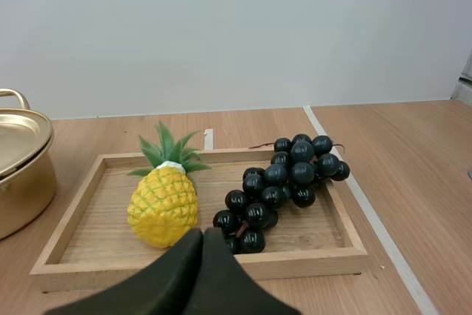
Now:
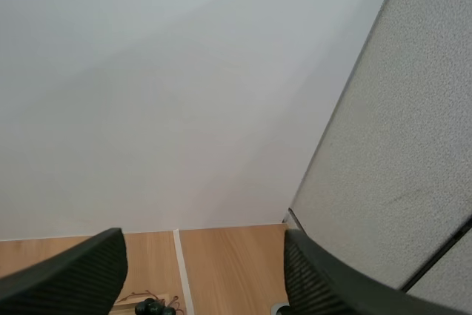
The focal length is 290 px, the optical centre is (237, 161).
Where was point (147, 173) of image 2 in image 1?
[271, 9]
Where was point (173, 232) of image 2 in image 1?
[304, 108]
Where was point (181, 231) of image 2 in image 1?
[313, 107]
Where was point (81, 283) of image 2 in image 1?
on the gripper
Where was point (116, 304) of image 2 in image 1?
[248, 150]
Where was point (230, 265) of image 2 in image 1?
[388, 133]
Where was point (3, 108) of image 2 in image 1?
out of view
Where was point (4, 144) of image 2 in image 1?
out of view
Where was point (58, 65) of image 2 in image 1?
out of view
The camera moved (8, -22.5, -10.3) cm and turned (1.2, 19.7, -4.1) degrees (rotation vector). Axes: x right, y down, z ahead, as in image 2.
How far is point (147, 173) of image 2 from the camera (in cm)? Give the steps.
Same point in image 1: (271, 9)
Lens distortion: small
Without the rotation = (271, 9) rotated by (-1.2, -19.7, 4.1) degrees = (181, 14)
Parallax in y = 14 − 173 = -159 px
Pixels from centre = 14 − 161 = -147 px
Depth = (focal length × move down − pixels from centre × move ahead) ÷ parallax = (290 × (-22.5) − (-147) × (-10.3)) ÷ (-159) = (-6525 − 1514.1) ÷ (-159) = -8039.1 ÷ (-159) = 50.6 cm
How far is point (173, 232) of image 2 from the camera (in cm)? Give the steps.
Same point in image 1: (304, 108)
Lens distortion: small
Without the rotation = (304, 108) rotated by (-1.2, -19.7, 4.1) degrees = (206, 117)
Parallax in y = 117 − 232 = -115 px
Pixels from centre = 117 − 161 = -44 px
Depth = (focal length × move down − pixels from centre × move ahead) ÷ parallax = (290 × (-22.5) − (-44) × (-10.3)) ÷ (-115) = (-6525 − 453.2) ÷ (-115) = -6978.2 ÷ (-115) = 60.7 cm
